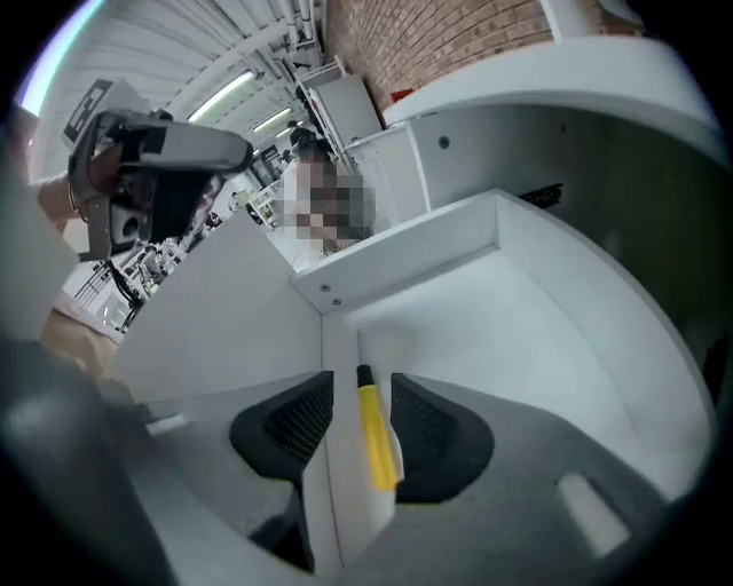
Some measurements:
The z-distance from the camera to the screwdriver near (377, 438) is 13.1 centimetres.
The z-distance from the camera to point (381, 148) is 56.2 centimetres.
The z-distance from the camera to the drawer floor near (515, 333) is 14.7 centimetres.
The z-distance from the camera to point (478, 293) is 19.2 centimetres.
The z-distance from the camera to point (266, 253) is 19.9 centimetres.
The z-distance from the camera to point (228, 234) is 15.0 centimetres.
